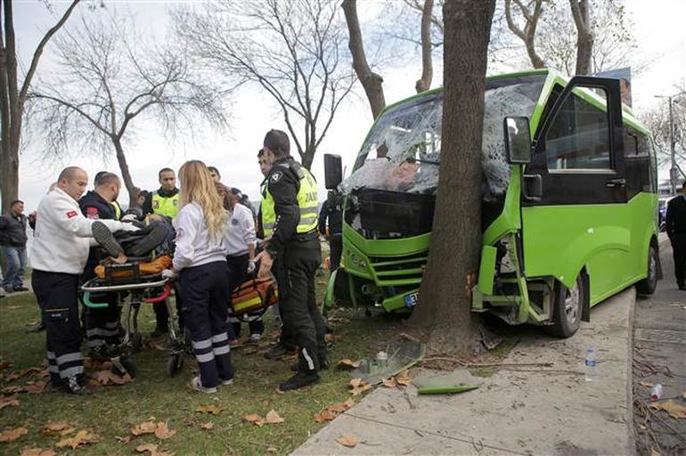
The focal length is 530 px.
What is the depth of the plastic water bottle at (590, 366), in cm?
456.6
